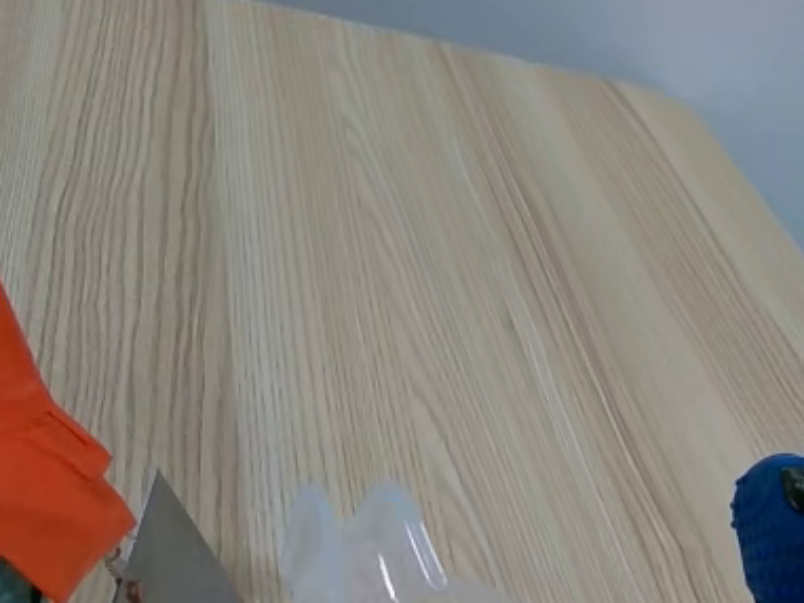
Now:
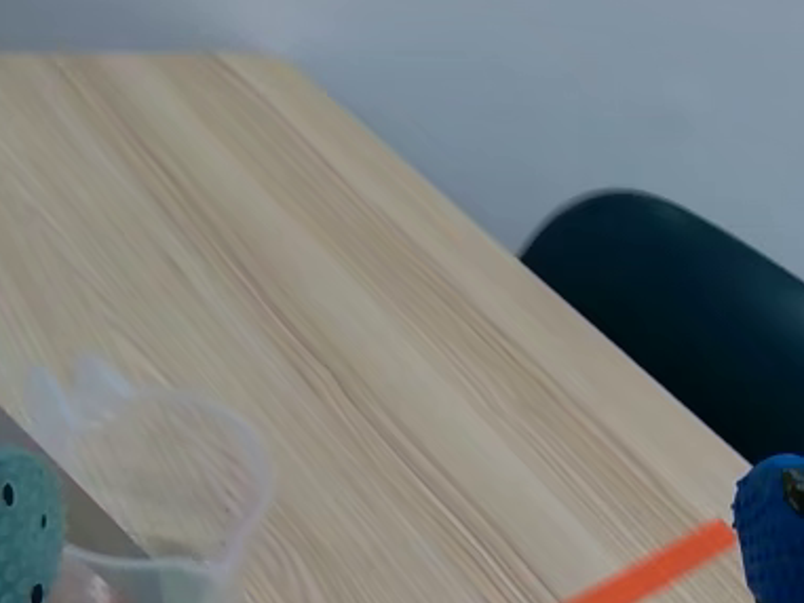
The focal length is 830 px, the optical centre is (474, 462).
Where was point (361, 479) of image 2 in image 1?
out of view
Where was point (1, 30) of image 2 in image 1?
[396, 7]
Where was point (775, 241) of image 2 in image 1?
out of view
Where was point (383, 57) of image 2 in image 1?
out of view
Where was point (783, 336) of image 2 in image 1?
out of view
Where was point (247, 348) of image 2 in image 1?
[575, 473]
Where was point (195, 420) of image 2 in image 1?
[486, 569]
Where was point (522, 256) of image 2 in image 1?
out of view
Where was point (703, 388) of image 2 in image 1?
out of view
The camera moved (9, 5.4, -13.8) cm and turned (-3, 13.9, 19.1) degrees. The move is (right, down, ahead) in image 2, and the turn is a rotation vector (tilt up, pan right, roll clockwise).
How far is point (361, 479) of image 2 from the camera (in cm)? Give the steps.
Match in image 1: out of view, so can't triangulate
Depth by eye ~ 44.8 cm
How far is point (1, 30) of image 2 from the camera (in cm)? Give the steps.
Match in image 1: (396, 7)
Lens distortion: too large to triangulate
Depth by eye ~ 77.6 cm
